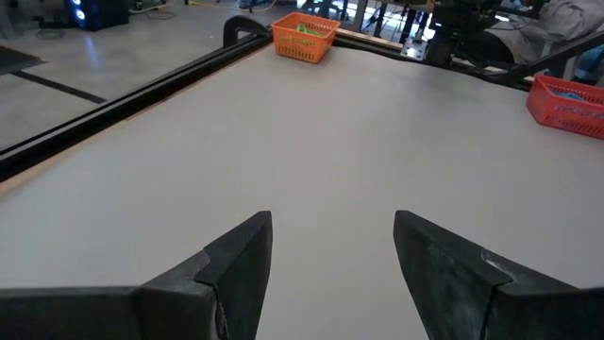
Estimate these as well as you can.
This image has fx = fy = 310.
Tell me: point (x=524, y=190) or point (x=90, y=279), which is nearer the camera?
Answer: point (x=90, y=279)
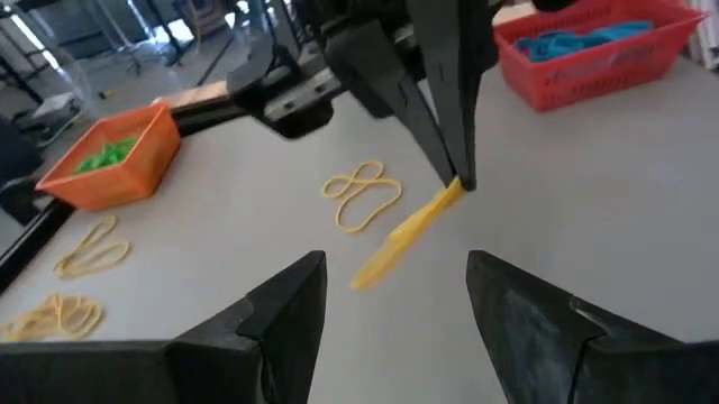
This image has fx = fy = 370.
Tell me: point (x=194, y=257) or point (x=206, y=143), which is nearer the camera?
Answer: point (x=194, y=257)
